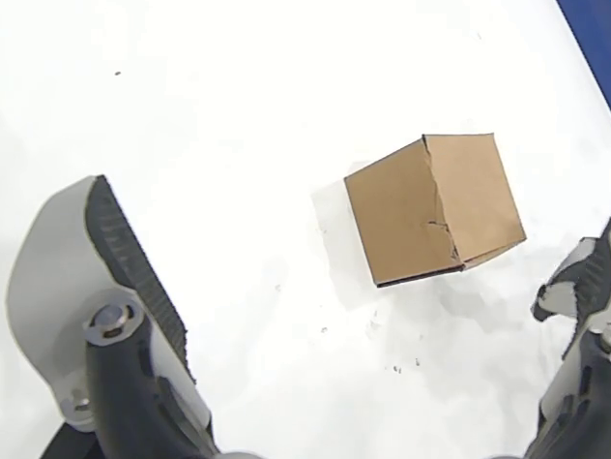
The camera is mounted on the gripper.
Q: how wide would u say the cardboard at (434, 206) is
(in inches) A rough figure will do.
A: 4 in.
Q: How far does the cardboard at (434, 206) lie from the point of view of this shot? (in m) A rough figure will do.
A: 0.28 m.
